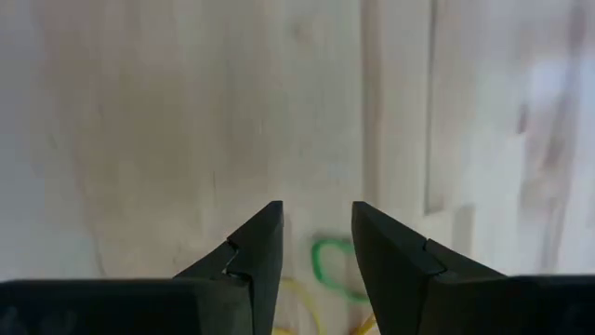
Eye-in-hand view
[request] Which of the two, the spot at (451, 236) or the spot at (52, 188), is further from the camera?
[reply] The spot at (451, 236).
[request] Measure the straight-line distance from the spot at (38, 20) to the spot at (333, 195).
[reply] 14 centimetres.
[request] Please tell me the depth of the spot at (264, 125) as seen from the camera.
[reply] 14 centimetres.
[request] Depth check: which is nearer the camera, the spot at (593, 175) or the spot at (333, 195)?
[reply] The spot at (333, 195).
